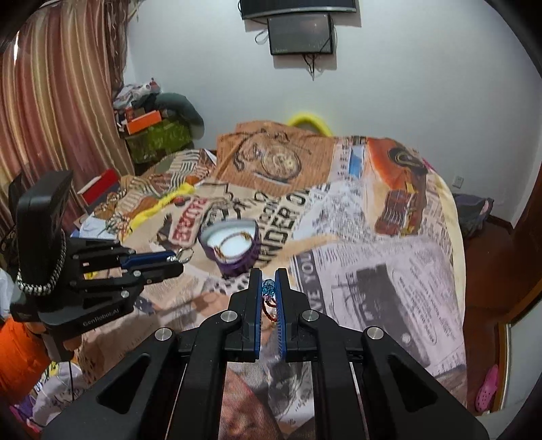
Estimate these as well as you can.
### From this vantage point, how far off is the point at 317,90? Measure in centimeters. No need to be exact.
The point at 317,90 sits about 114 cm away.

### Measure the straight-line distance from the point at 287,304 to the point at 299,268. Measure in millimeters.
Roughly 184 mm in a straight line.

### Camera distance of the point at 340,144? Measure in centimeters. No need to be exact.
That's 73 cm.

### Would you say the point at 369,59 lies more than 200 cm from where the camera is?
nope

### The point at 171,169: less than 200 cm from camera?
yep

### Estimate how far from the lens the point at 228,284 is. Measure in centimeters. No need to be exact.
Estimated at 27 cm.

